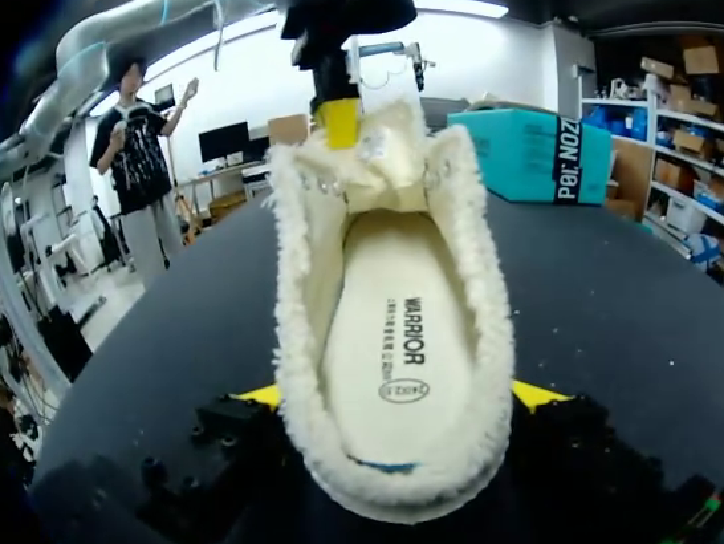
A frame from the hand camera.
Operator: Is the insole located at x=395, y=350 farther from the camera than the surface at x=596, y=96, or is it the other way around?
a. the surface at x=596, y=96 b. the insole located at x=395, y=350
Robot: a.
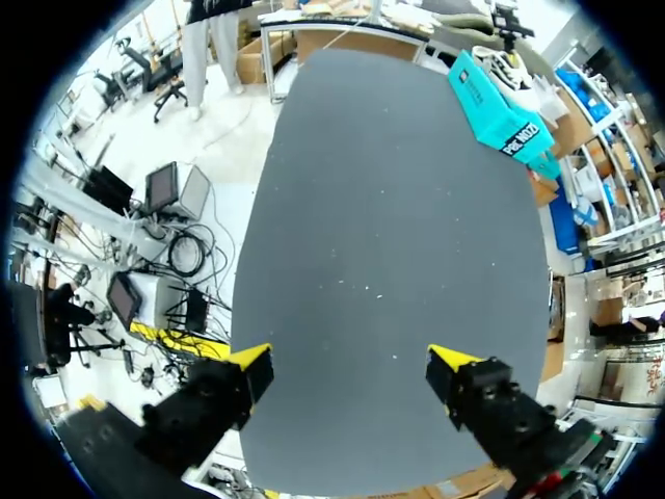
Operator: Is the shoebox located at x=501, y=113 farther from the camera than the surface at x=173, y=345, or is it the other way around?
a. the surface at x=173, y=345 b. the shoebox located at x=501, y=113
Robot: a.
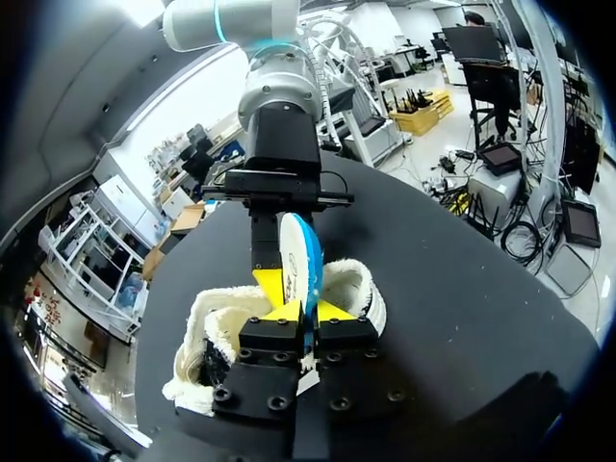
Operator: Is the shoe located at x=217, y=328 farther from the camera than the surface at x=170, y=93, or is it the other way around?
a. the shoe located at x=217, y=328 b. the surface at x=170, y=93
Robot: b.
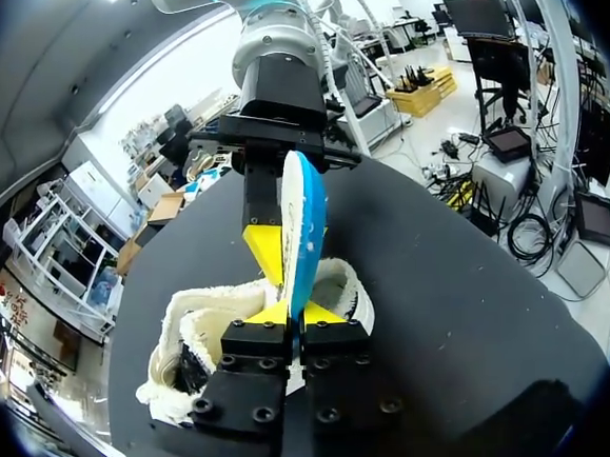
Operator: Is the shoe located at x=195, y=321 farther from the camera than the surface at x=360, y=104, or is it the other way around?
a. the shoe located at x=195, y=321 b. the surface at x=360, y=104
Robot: b.
